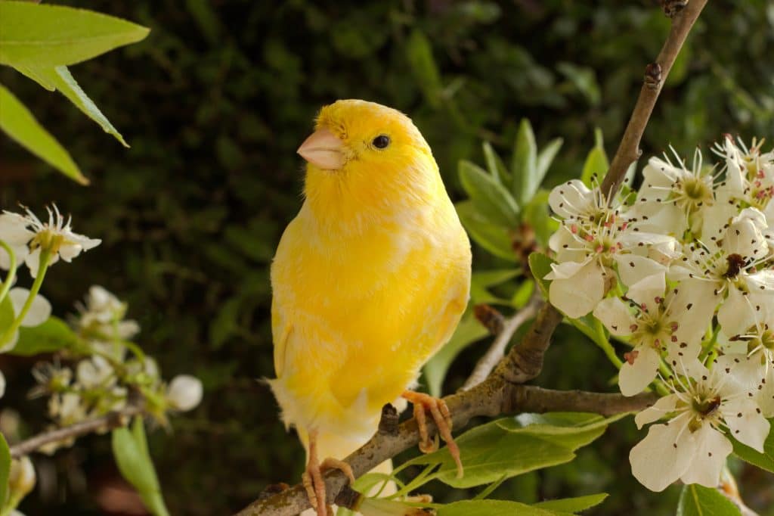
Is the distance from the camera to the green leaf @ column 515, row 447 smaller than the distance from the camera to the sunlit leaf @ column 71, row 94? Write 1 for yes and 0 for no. 0
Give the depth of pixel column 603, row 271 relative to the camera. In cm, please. That's 31.2 centimetres.
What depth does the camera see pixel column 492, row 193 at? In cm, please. Roughly 45.3 centimetres.
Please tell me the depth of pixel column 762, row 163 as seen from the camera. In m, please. Looks like 0.329 metres.
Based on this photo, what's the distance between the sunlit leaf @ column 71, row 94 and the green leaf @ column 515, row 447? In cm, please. The distance is about 14.8 centimetres.
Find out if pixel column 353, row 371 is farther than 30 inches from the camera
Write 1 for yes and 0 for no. 0
